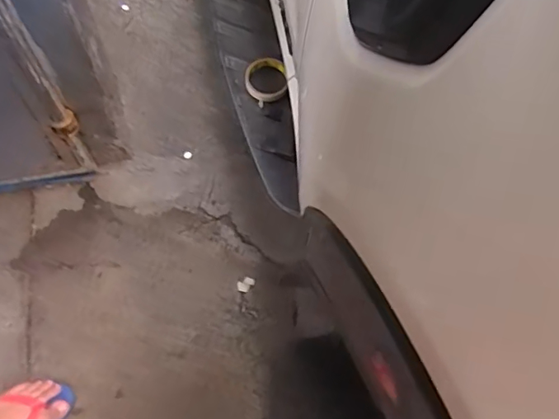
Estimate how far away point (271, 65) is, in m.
0.925
